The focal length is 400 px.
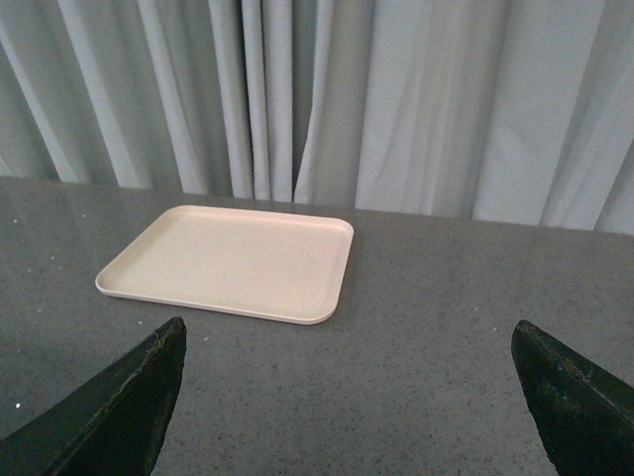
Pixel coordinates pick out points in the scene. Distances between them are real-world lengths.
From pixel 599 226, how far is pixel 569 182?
105mm

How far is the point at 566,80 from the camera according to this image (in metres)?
0.484

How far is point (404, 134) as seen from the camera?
57.7cm

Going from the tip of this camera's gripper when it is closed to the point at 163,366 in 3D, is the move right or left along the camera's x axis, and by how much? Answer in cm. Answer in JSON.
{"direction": "left", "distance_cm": 4.1}

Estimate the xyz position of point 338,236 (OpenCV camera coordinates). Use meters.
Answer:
(0.032, -0.009, 0.600)

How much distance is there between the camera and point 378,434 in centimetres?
33.5

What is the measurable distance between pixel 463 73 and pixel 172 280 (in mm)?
477

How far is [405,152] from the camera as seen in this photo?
0.594m

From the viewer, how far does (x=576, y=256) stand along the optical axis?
556mm

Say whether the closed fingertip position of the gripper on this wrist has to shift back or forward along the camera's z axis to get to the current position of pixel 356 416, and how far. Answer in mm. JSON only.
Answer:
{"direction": "forward", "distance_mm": 249}

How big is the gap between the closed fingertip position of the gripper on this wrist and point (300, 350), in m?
0.327

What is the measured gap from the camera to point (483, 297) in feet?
1.587

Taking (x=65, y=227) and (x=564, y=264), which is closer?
(x=564, y=264)

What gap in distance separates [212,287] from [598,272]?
0.511 metres

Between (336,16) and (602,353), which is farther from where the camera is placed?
(336,16)

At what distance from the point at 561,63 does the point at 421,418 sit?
0.447 m

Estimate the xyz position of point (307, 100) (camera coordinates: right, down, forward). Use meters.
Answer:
(-0.015, -0.217, 0.602)

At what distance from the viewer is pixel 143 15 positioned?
564 mm

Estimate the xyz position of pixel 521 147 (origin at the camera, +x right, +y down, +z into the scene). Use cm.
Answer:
(28.6, -13.4, 54.9)

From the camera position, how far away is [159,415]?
8.5 centimetres

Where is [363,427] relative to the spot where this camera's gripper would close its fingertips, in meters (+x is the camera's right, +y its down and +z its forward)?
(0.032, 0.138, 0.240)

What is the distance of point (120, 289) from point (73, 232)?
0.197m

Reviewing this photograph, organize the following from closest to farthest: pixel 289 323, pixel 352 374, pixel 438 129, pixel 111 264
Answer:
pixel 352 374
pixel 289 323
pixel 111 264
pixel 438 129

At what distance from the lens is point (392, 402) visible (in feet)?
1.186

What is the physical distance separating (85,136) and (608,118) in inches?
33.76

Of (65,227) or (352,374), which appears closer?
(352,374)

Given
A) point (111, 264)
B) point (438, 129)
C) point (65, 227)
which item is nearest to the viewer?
point (111, 264)
